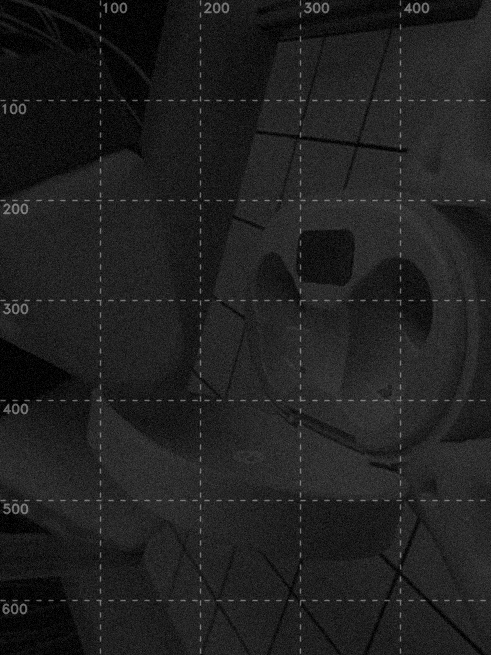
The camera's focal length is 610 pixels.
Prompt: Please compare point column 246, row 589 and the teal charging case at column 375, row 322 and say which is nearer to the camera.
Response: the teal charging case at column 375, row 322

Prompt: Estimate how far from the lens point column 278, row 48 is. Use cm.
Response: approx. 69.1 cm

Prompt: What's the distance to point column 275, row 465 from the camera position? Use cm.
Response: approx. 9.2 cm

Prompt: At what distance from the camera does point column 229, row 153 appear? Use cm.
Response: approx. 77.8 cm

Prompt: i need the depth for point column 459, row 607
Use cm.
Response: approx. 41.1 cm

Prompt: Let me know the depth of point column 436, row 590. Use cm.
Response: approx. 42.8 cm

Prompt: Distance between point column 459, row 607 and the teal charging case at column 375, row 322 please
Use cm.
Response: approx. 39.3 cm

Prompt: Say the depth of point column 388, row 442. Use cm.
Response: approx. 8.4 cm

